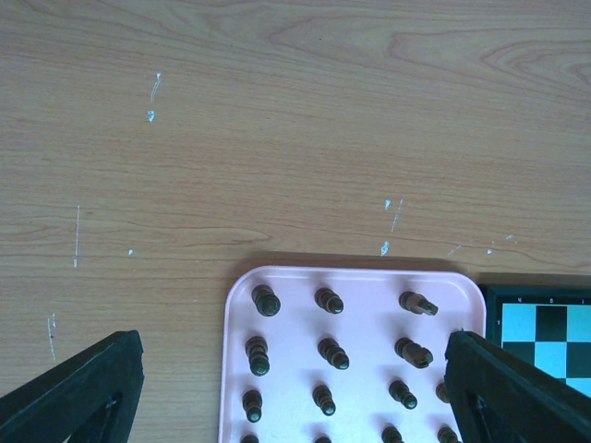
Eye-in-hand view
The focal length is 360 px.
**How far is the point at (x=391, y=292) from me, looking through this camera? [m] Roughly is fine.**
0.31 metres

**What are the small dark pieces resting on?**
The small dark pieces are resting on a pale pinkish tray.

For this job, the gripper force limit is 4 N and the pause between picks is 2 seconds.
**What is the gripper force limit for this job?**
The gripper force limit is 4 N.

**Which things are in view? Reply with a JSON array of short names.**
["wood-grain tabletop", "pale pinkish tray", "dark chess-like pieces", "checkered board", "black gripper fingers"]

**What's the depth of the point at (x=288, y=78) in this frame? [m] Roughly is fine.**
0.30 metres

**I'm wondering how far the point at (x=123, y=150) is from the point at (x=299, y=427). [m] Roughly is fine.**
0.26 metres

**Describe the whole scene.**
A wood-grain tabletop with some pale scuff marks fills most of the view. Near the bottom, a pale tray holds rows of dark pieces that look like chess pieces, with part of a checkered board to its right. Two black gripper fingers reach in from the lower corners.

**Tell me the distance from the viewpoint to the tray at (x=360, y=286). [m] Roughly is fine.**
0.30 metres

